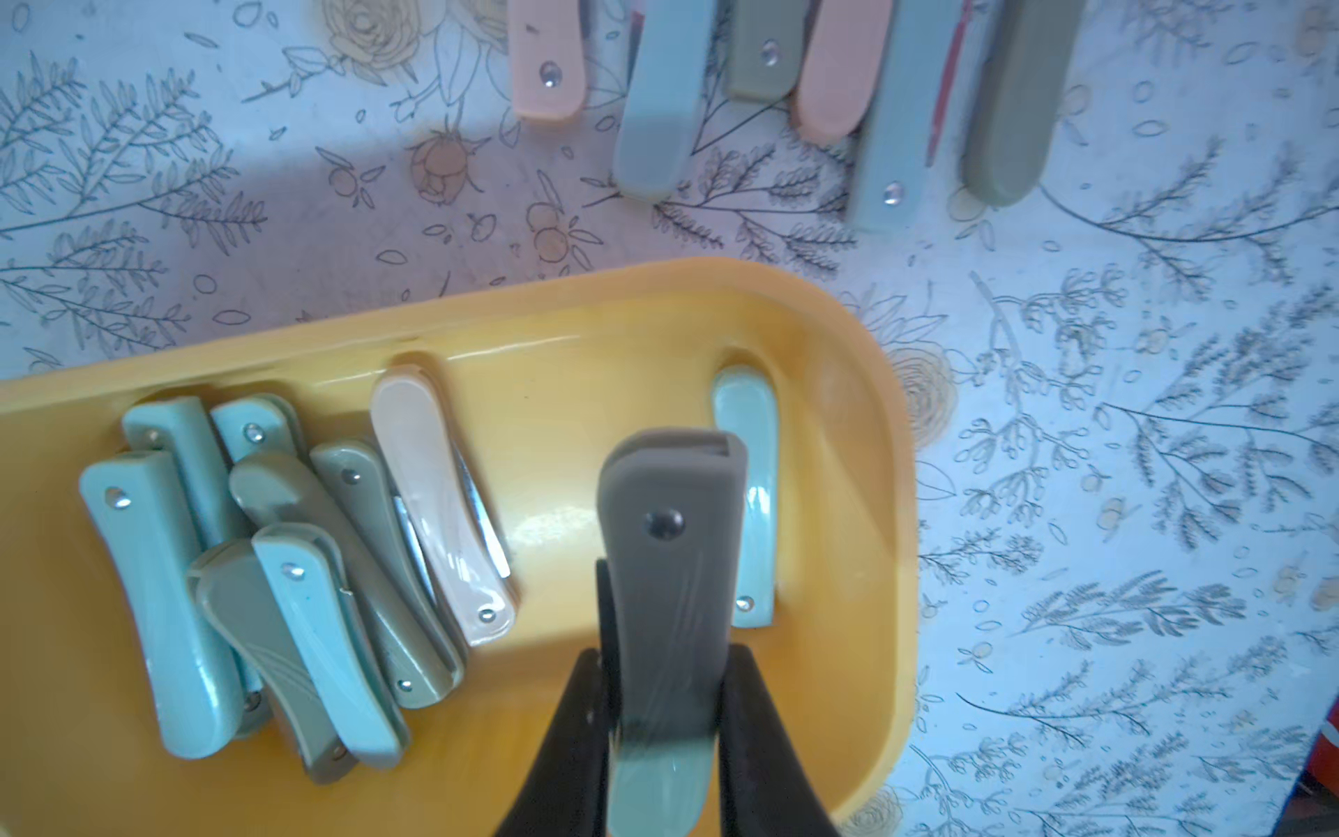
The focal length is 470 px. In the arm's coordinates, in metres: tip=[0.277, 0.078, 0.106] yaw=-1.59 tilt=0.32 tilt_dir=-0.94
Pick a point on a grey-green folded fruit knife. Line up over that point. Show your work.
Grey-green folded fruit knife: at (670, 579)
Where the gripper would land: (665, 685)
Error right in the picture ≈ -0.003 m
Error up in the picture ≈ 0.030 m
Picture right, in the arm's axes = (cos(yaw), sin(yaw)) = (cos(-1.59), sin(-1.59)) = (-0.019, -1.000)
Picture up, in the arm's axes = (-sin(yaw), cos(yaw)) = (1.000, -0.019)
Move = error right × picture right + error up × picture up = -0.003 × (-0.019, -1.000) + 0.030 × (1.000, -0.019) = (0.030, 0.002) m
Goal = tip + move = (0.277, 0.078) + (0.030, 0.002) = (0.307, 0.080) m
Length of the move = √(0.030² + 0.002²) = 0.030 m
Lined up to begin with (within 0.02 m)? 0.030 ≥ 0.02, so no
